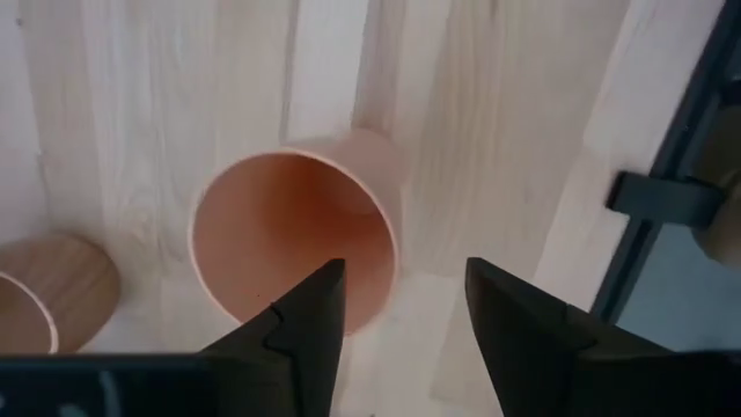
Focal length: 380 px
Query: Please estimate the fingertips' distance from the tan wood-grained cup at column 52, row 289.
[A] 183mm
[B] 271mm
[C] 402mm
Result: [B] 271mm
